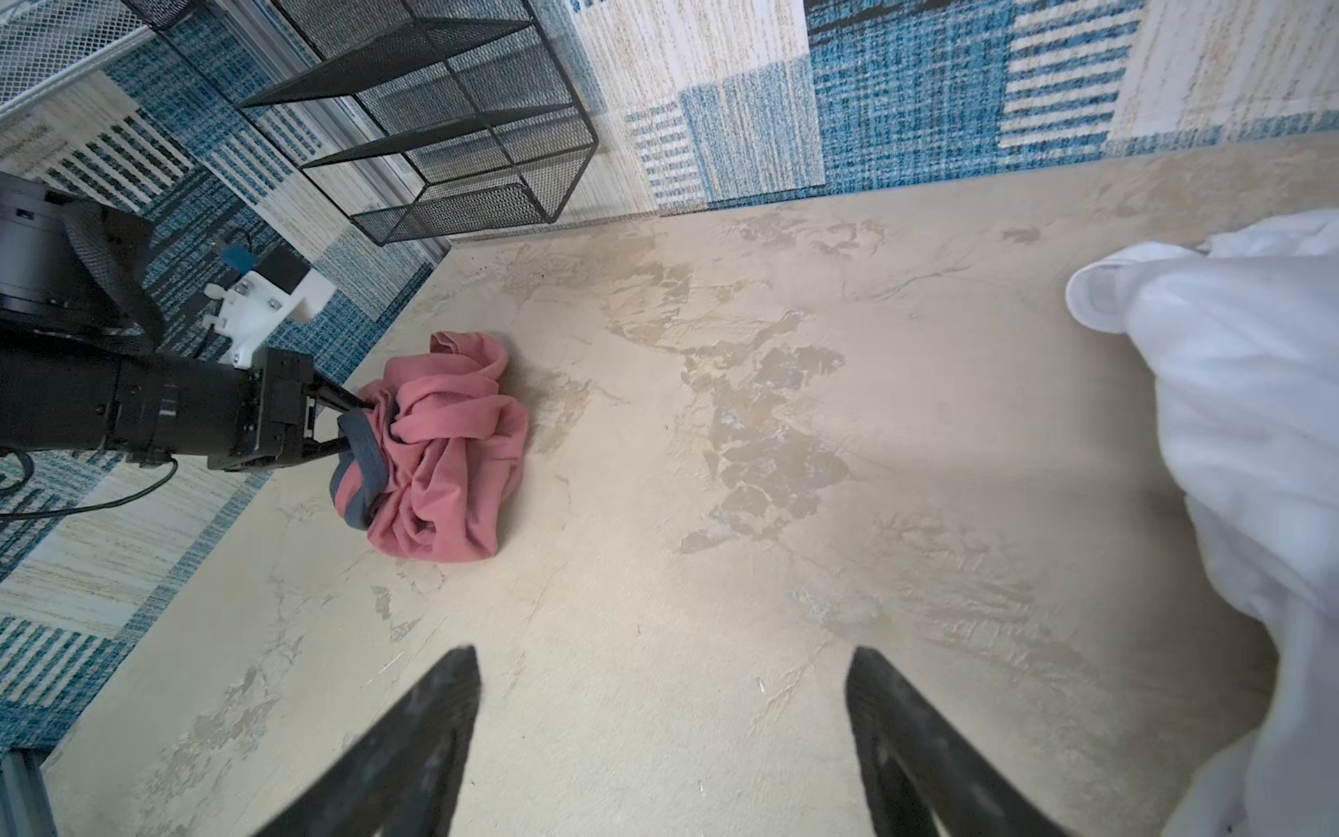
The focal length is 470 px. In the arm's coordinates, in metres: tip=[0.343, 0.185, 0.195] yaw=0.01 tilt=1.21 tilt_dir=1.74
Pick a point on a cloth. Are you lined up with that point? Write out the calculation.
Cloth: at (425, 480)
Where the gripper would land if it went straight down: (808, 772)
Gap right in the image ≈ -0.229 m
Gap up in the image ≈ 0.169 m
Image right, in the arm's axes = (cos(yaw), sin(yaw)) = (cos(0.01), sin(0.01)) = (1.000, 0.010)
Image up, in the arm's axes = (-sin(yaw), cos(yaw)) = (-0.010, 1.000)
Move = gap right × image right + gap up × image up = -0.229 × (1.000, 0.010) + 0.169 × (-0.010, 1.000) = (-0.231, 0.167) m
New position = tip + move = (0.343, 0.185) + (-0.231, 0.167) = (0.112, 0.352) m
Distance to move = √((-0.231)² + 0.167²) = 0.285 m
Lined up (within 0.02 m)? 0.285 ≥ 0.02, so no
